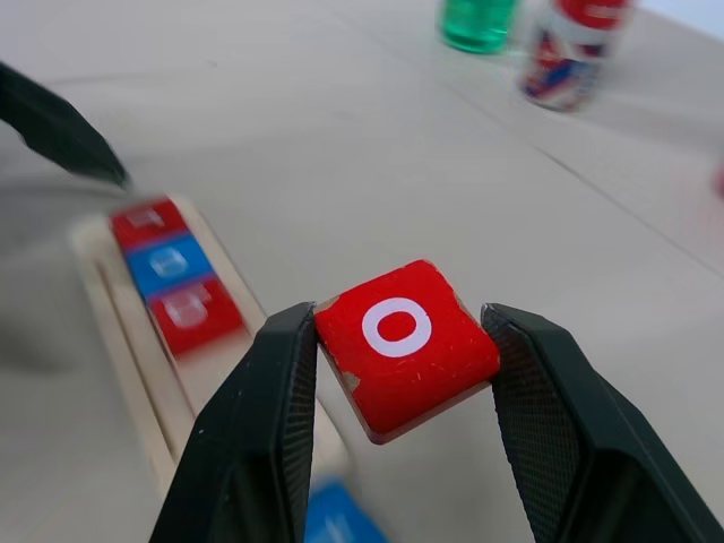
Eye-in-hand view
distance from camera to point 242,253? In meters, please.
0.219
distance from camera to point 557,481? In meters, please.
0.066
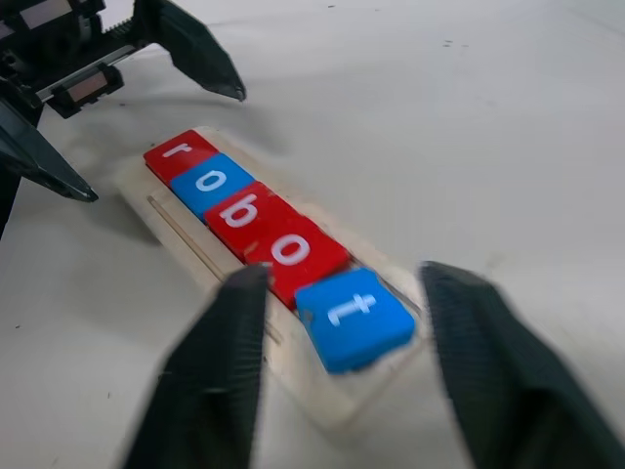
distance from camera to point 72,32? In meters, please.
0.173
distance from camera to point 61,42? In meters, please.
0.172
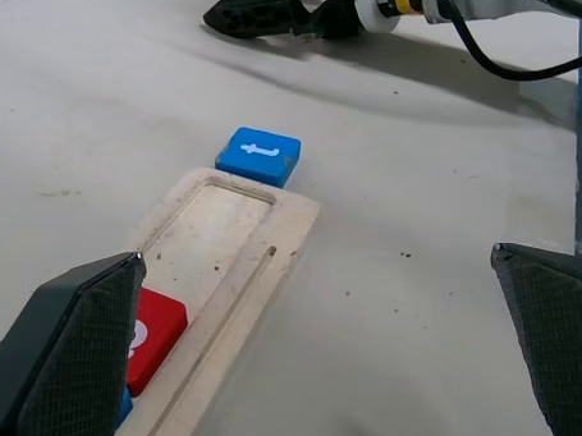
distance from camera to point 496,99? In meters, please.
0.295
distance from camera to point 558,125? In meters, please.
0.278
